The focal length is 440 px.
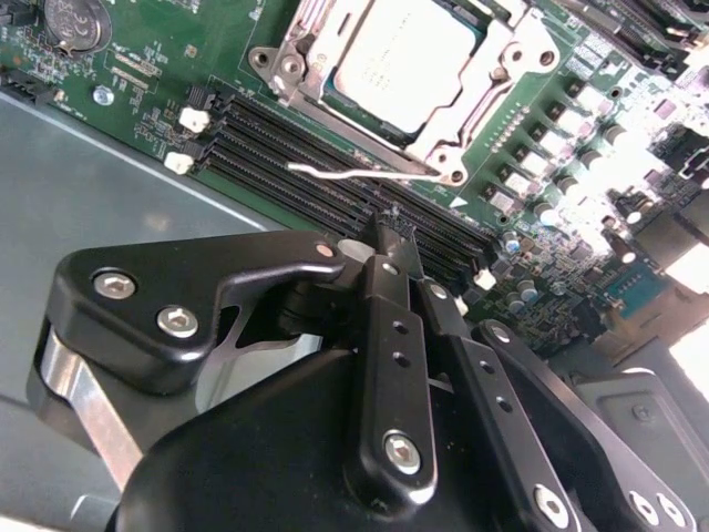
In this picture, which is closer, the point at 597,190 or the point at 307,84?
the point at 307,84

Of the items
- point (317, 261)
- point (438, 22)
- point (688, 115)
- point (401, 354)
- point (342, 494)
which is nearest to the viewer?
point (342, 494)

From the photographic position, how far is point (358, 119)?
0.180 metres

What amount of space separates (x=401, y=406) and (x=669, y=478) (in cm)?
14.3

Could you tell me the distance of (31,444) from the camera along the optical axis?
0.096 m

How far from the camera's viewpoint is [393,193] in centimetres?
19.5

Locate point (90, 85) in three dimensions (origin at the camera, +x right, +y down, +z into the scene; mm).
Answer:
(-109, -74, 180)

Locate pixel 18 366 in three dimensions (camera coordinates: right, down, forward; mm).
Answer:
(-83, 26, 108)

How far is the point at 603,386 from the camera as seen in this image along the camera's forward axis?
7.54 inches

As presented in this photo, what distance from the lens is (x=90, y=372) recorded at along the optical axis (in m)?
0.068

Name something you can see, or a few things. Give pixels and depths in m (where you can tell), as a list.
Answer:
- cpu cover [504,49]: 0.159 m
- thin wire locking lever [332,174]

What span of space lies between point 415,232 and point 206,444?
0.159 metres

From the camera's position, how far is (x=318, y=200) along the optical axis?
200 mm

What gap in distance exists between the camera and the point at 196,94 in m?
0.162

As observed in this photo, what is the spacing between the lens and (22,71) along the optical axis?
0.586ft

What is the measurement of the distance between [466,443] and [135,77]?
18.3cm

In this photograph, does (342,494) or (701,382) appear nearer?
(342,494)
